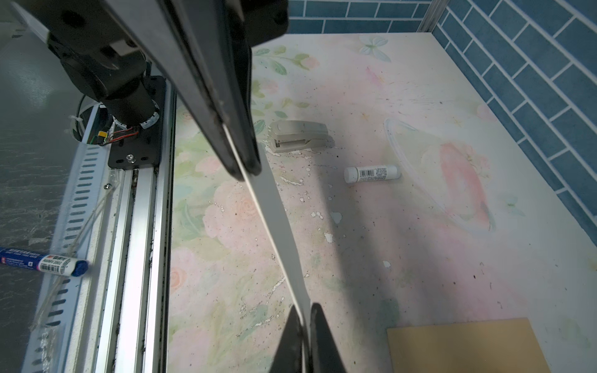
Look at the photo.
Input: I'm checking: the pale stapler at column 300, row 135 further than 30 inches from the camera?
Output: Nope
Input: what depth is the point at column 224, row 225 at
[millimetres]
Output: 318 millimetres
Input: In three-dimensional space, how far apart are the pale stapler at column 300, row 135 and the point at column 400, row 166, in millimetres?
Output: 202 millimetres
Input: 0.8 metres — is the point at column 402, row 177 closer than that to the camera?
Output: Yep
